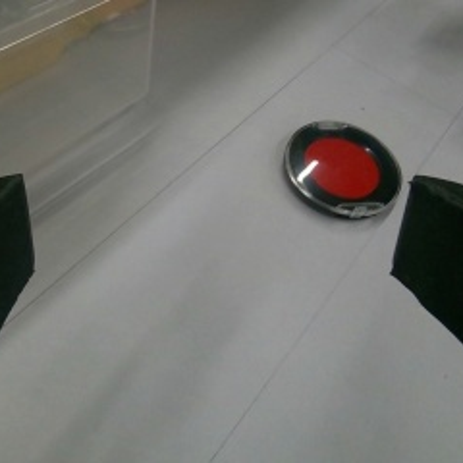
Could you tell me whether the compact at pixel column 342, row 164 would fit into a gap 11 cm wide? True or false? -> True.
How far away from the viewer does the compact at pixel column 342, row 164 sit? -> 22.0 cm.
